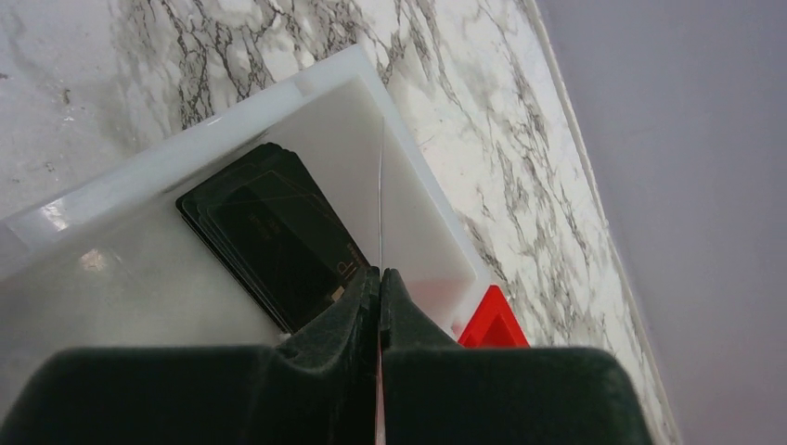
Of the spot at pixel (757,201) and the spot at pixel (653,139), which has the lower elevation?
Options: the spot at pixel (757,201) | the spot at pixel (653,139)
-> the spot at pixel (653,139)
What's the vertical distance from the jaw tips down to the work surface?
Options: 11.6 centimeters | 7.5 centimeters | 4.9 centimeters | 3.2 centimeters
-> 7.5 centimeters
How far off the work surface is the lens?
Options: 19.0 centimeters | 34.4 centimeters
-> 19.0 centimeters
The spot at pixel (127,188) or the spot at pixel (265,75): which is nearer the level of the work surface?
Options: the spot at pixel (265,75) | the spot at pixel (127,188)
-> the spot at pixel (265,75)
